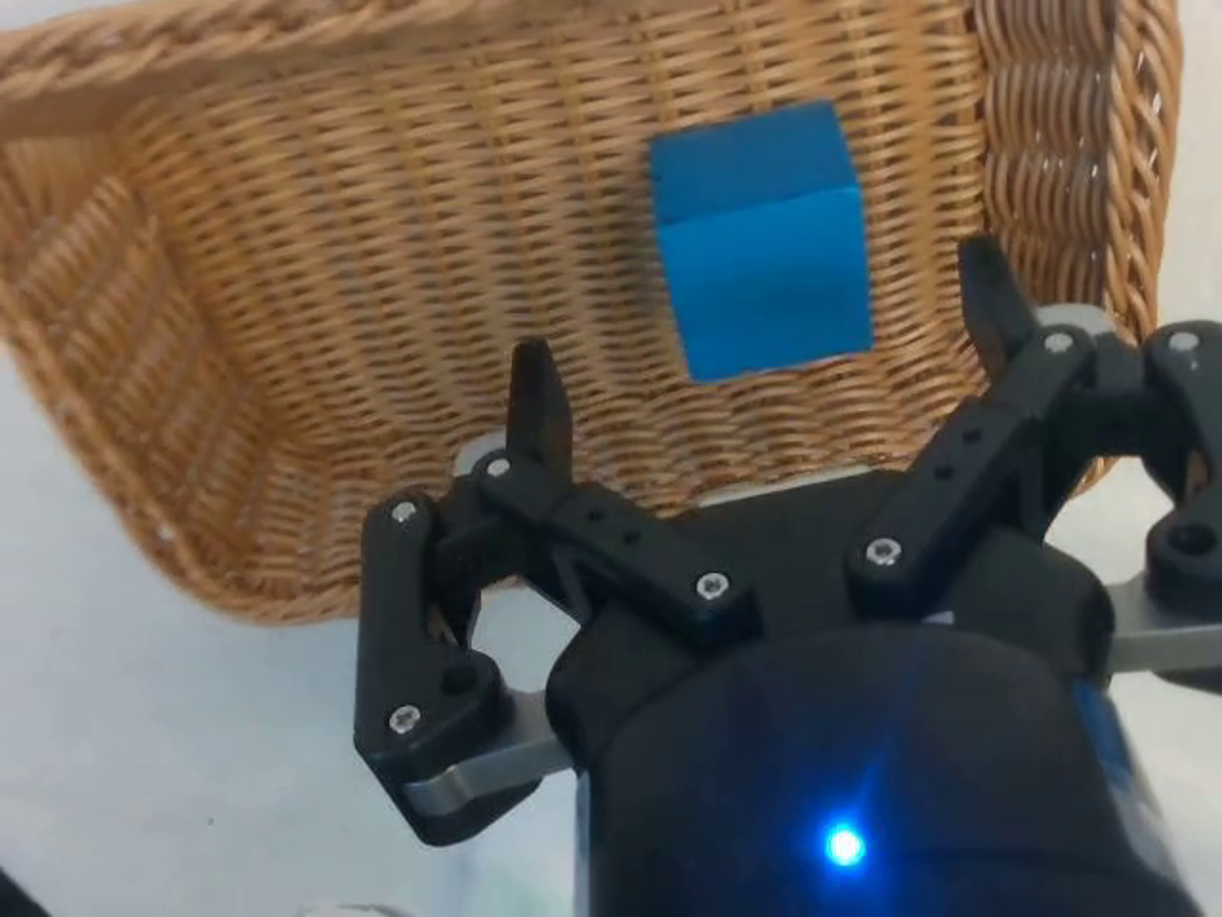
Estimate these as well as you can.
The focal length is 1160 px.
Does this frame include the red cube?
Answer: No.
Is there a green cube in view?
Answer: No.
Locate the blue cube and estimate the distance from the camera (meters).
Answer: (758, 237), 0.286 m
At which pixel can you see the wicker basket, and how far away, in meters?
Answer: (266, 285), 0.354 m
